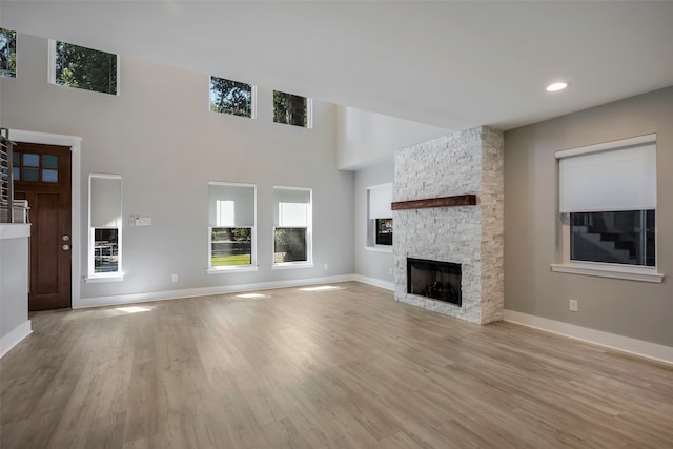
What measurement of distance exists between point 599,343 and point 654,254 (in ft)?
3.66

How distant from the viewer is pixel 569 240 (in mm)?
4113

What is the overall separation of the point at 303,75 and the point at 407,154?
10.1 feet

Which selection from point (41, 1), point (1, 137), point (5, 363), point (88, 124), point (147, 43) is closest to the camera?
point (41, 1)

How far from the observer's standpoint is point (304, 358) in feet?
10.8

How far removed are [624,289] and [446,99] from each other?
2.81 meters

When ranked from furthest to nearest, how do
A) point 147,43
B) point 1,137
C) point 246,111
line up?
point 246,111
point 1,137
point 147,43

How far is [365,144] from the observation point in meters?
6.79

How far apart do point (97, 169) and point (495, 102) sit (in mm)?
6087

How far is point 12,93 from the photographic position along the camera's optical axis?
16.0 feet

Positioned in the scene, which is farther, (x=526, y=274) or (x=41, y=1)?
(x=526, y=274)

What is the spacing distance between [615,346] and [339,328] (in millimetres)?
3091

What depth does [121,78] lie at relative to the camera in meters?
5.60

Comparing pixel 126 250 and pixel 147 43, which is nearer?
pixel 147 43

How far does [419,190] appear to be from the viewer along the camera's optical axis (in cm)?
544

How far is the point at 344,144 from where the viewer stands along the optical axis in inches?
294

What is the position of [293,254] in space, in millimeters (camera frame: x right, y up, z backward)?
(-981, -703, -7445)

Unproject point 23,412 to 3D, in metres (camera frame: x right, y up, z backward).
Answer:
(-2.23, -1.34, -2.30)

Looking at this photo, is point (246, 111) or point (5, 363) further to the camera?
point (246, 111)

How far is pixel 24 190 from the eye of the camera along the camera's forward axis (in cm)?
505

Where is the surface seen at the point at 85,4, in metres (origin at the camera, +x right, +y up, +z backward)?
(-1.54, 1.35, -1.99)

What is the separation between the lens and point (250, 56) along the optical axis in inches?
105

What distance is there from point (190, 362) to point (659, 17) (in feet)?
15.1
